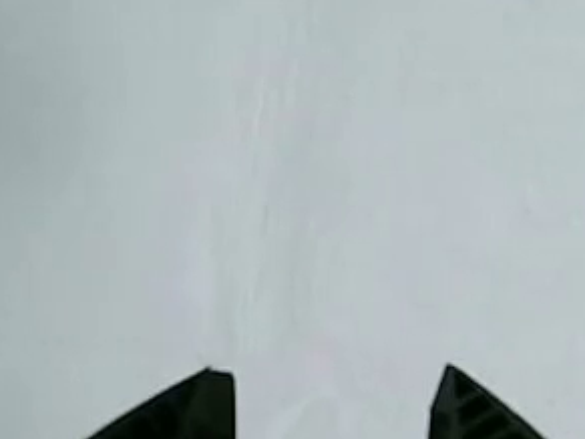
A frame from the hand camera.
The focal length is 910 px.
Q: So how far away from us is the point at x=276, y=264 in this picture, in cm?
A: 28.6
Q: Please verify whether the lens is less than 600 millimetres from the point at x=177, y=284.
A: yes
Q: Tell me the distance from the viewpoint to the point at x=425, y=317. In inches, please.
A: 11.1
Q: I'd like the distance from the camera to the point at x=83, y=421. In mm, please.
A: 286
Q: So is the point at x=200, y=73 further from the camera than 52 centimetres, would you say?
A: no
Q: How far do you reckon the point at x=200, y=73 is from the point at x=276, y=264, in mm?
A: 66
